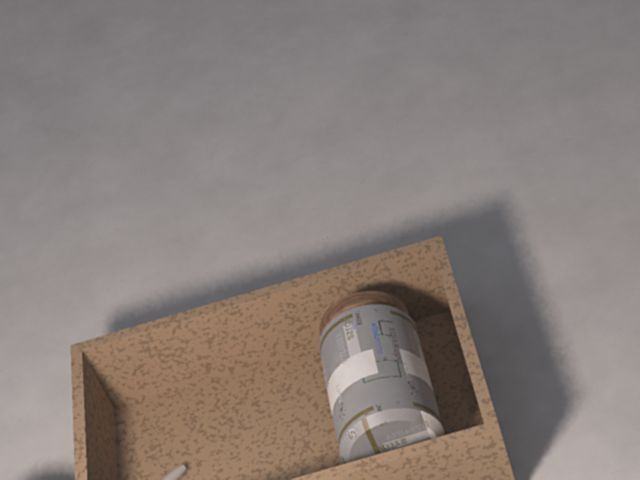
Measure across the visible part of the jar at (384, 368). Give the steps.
Actual span ≈ 7.4 cm
Edges: (326, 384), (424, 358)
Span in the image = sqrt((424 - 326)^2 + (384 - 358)^2) = 101 px
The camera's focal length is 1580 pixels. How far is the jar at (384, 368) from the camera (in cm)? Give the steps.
Distance = focal length * actual span / span in the image = 1580 * 7.4 / 101 = 115.8 cm
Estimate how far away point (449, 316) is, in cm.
124.9
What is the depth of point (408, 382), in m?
1.12
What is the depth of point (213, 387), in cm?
126.0
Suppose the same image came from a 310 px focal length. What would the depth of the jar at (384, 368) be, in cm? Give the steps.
Distance = focal length * actual span / span in the image = 310 * 7.4 / 101 = 22.7 cm
